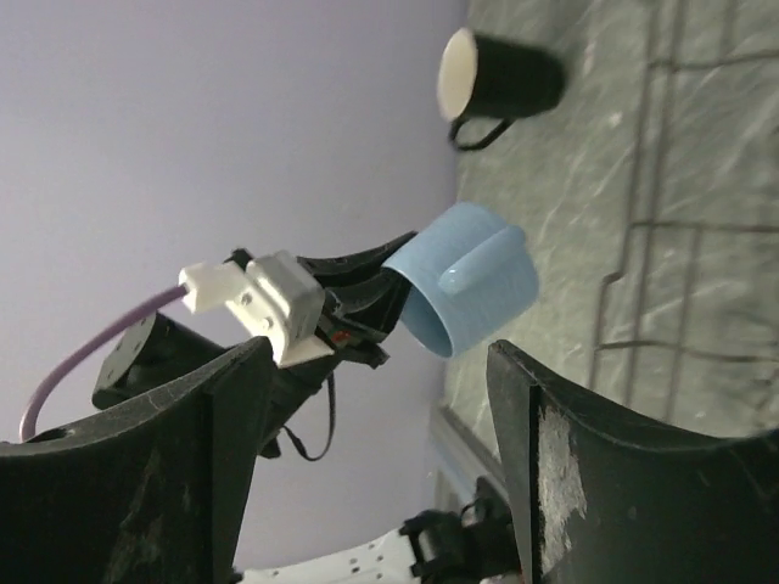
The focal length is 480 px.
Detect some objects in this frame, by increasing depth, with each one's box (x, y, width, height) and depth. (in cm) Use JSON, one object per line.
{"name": "metal wire rack", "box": [589, 0, 190, 429], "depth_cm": 40.1}
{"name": "black mug", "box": [437, 28, 129, 123], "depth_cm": 44.9}

